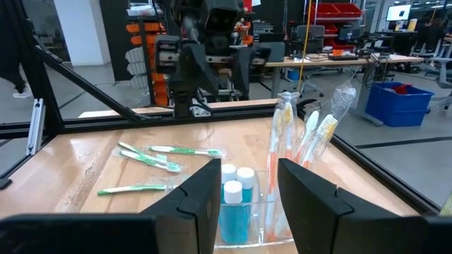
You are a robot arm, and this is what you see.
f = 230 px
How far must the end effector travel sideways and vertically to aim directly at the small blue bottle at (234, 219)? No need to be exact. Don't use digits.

zero centimetres to the left / sixteen centimetres down

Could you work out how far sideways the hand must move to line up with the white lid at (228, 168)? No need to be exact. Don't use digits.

one centimetre to the left

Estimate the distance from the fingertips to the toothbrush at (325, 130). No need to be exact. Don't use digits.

twenty-one centimetres

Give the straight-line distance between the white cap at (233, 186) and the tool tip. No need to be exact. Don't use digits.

eighteen centimetres

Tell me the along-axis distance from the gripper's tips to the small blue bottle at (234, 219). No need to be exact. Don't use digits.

thirteen centimetres

